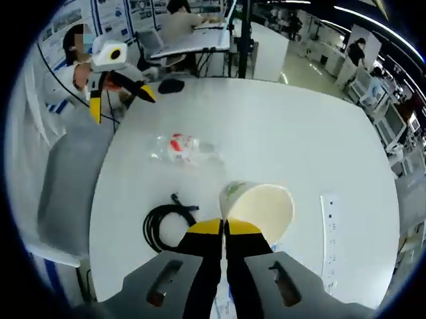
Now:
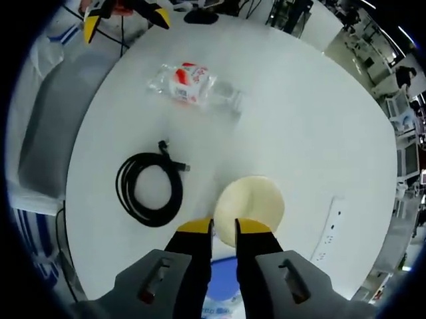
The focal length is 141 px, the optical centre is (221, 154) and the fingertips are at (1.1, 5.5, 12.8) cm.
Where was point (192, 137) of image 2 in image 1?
[194, 187]
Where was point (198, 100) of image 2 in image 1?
[192, 159]
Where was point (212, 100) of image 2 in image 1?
[201, 157]
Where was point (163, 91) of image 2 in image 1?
[163, 159]
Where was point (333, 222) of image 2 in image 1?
[328, 212]
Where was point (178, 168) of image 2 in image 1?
[189, 210]
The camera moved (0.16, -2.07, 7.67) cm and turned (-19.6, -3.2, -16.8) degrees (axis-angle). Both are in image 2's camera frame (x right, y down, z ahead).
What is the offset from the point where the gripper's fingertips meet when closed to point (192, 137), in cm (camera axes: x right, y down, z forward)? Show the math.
In image 1: (194, 187)
Lens distortion: small
With the camera's turn undone = (194, 187) rotated by (19.6, 3.2, 16.8) degrees = (201, 131)
Shift in x = 201 − 192 = 9 px, too small to triangulate
Depth by eye ≈ 20.6 cm
Right of the camera = (x − centre x) × depth / focal length = (192 − 221) × 20.6 / 141 = -4.2 cm
Down from the camera = (y − centre y) × depth / focal length = (137 − 154) × 20.6 / 141 = -2.5 cm
From the fingertips = (right, down, depth) − fingertips = (-4.2, -2.5, 20.6) − (1.1, 5.5, 12.8) = (-5.3, -8.0, 7.8) cm
Between the fingers? no
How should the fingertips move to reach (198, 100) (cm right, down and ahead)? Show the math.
In image 1: (192, 159)
Lens distortion: small
With the camera's turn undone = (192, 159) rotated by (19.6, 3.2, 16.8) degrees = (206, 102)
Shift in x = 206 − 198 = 8 px, too small to triangulate
Depth by eye ≈ 18.4 cm
Right of the camera ≈ -3.1 cm
Down from the camera ≈ -7.6 cm
From the fingertips = (right, down, depth) − fingertips = (-3.1, -7.6, 18.4) − (1.1, 5.5, 12.8) = (-4.2, -13.1, 5.6) cm
Between the fingers? no
